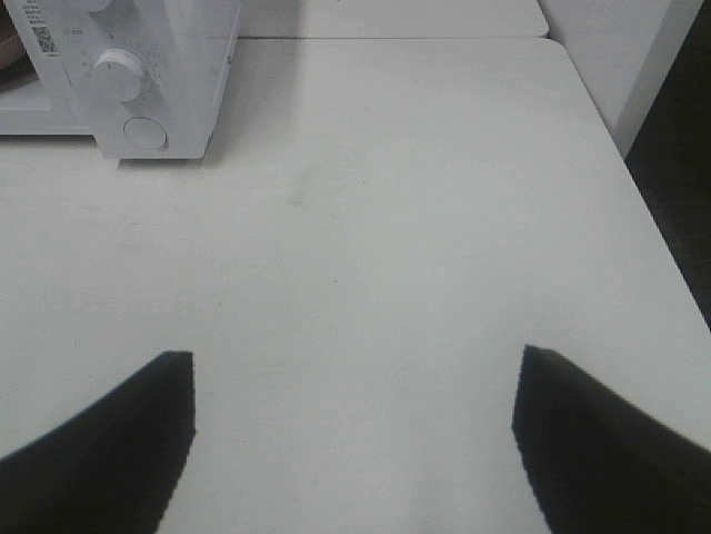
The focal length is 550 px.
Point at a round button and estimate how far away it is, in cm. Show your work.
Location: (144, 132)
Endpoints: (124, 133), (166, 133)
Span in pixels = 166 - 124 = 42 px
Real span ≈ 3.6 cm
Distance from the camera = focal length × real span / span in pixels = 550 × 3.6 / 42 = 47.1 cm
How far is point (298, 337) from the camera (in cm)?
41.1
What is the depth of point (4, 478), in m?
0.07
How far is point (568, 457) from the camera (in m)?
0.10
